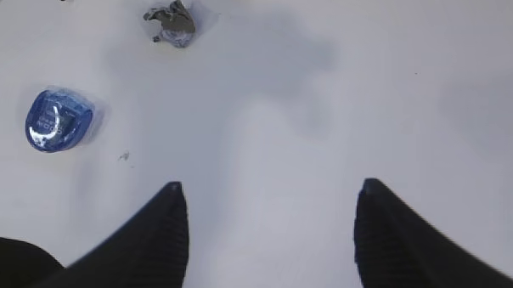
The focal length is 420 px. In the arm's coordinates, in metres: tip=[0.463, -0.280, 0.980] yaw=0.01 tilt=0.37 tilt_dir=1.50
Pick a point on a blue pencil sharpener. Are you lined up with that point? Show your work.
Blue pencil sharpener: pixel (59, 118)
Going straight down, the gripper lands at: (256, 123)
Gap right in the image ≈ -0.135 m
Gap up in the image ≈ 0.006 m
Image right, in the arm's axes = (cos(yaw), sin(yaw)) = (cos(0.01), sin(0.01)) = (1.000, 0.010)
Image up, in the arm's axes = (-sin(yaw), cos(yaw)) = (-0.010, 1.000)
Move = gap right × image right + gap up × image up = -0.135 × (1.000, 0.010) + 0.006 × (-0.010, 1.000) = (-0.135, 0.005) m
Target = tip + move = (0.463, -0.280) + (-0.135, 0.005) = (0.328, -0.275) m
Length of the move = √((-0.135)² + 0.005²) = 0.135 m
Lined up (within 0.02 m)? 0.135 ≥ 0.02, so no
